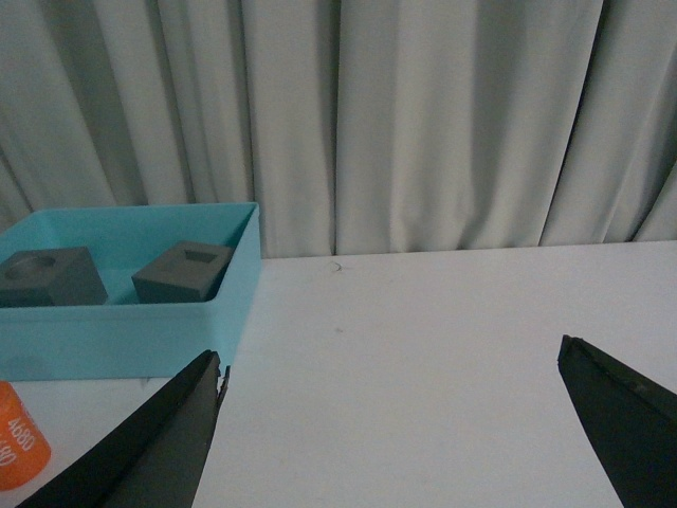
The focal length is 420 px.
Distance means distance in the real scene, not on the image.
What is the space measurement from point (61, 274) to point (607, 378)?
53.9 cm

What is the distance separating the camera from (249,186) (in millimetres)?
560

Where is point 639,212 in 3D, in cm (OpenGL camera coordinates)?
(44.9, 7.0, -62.3)

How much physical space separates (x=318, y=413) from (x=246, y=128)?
1.129 ft

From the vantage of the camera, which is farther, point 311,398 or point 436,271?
point 436,271

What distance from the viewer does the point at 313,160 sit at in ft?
1.785

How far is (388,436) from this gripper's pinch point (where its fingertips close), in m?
0.313

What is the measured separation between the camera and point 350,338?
1.606 ft

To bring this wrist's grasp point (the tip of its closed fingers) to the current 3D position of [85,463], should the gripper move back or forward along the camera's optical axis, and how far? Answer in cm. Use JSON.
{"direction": "back", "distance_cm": 3.4}

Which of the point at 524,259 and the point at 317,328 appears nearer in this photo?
the point at 317,328

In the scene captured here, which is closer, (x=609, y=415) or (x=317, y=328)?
(x=609, y=415)

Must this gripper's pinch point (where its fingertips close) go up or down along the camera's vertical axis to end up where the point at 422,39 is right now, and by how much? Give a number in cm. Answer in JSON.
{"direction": "up", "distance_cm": 26.7}

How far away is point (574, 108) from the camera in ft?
1.669

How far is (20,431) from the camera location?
1.103 feet

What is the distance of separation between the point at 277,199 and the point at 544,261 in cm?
39.7

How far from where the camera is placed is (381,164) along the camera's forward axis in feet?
1.766

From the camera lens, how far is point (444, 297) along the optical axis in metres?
0.553

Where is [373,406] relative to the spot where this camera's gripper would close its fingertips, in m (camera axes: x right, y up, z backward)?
(0.026, -0.120, -0.306)

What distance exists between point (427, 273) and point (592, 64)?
32.3 centimetres

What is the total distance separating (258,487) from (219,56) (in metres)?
0.434

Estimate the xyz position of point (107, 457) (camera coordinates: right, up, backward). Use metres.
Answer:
(-0.037, -0.032, -0.067)

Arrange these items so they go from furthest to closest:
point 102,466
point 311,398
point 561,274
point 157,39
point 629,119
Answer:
point 561,274
point 629,119
point 157,39
point 311,398
point 102,466

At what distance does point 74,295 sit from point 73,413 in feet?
0.479

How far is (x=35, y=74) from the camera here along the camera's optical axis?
47.6 centimetres

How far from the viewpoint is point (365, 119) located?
50.4 centimetres

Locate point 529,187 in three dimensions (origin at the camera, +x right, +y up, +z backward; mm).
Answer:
(261, 98, -574)

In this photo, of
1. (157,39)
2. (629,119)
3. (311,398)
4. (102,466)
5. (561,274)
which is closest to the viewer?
(102,466)
